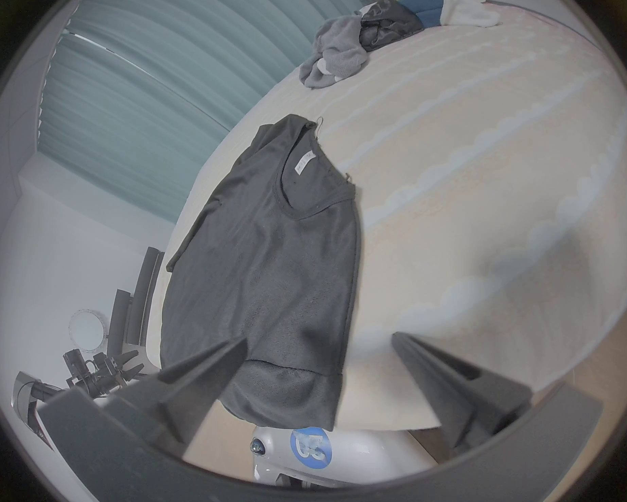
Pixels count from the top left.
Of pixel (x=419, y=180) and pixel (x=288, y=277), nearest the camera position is pixel (x=419, y=180).
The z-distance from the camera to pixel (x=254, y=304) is 0.168m.
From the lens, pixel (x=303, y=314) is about 0.127m away.
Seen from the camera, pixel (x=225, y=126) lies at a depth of 1.271m.
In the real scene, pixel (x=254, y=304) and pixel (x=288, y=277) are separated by 0.051m, point to point.
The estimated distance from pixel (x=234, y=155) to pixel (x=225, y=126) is 1.233m.
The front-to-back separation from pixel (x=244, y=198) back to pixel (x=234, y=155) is 0.222m.
